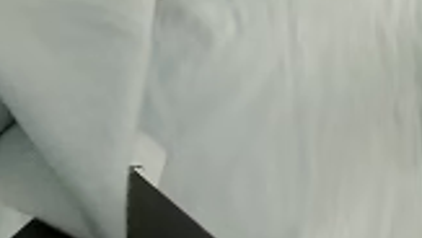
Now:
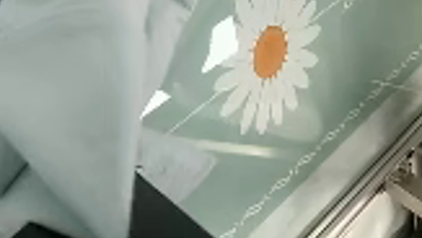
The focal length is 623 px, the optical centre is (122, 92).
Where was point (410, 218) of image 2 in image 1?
out of view
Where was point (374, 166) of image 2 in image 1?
out of view
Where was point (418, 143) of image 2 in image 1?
out of view
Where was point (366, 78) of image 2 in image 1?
out of view
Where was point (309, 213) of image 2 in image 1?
out of view
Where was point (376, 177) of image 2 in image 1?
out of view
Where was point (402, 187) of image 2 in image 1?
out of view
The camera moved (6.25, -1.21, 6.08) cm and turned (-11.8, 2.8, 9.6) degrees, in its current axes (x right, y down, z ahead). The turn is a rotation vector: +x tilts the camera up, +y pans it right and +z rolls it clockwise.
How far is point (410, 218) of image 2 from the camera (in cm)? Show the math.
Same point in image 1: out of view, so can't triangulate
Estimated depth: about 66.6 cm
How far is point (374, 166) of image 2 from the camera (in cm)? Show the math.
Same point in image 1: out of view, so can't triangulate
Estimated depth: about 58.4 cm
